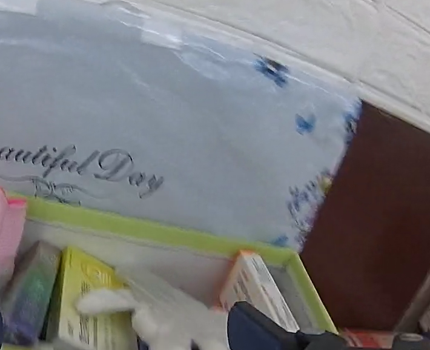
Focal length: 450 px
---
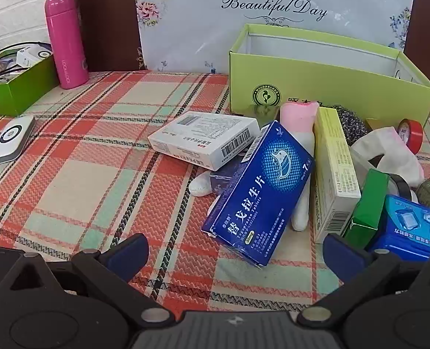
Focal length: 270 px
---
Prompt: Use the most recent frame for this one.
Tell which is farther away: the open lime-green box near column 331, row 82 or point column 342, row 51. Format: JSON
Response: {"estimate": "point column 342, row 51"}

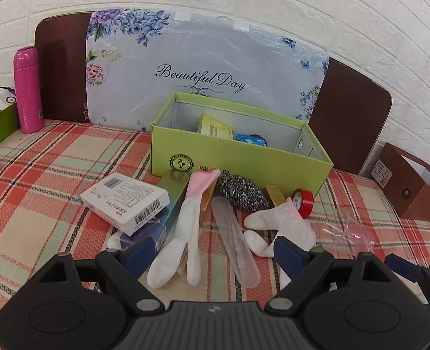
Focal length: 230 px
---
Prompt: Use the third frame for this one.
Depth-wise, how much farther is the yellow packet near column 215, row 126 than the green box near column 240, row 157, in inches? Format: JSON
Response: {"estimate_in": 4.0}

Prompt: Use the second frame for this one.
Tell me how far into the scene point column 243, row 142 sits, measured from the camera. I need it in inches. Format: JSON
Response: {"estimate_in": 10.0}

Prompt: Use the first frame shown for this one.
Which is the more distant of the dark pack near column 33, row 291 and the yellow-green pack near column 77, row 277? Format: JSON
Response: {"estimate": "yellow-green pack"}

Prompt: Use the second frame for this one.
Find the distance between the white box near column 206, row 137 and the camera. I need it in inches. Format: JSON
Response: {"estimate_in": 10.1}

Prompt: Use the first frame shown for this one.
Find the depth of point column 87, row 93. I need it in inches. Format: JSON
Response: {"estimate_in": 12.6}

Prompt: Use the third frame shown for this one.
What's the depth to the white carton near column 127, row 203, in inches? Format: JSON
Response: {"estimate_in": 9.3}

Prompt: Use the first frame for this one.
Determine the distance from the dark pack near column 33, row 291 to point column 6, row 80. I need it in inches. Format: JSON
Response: {"estimate_in": 6.1}

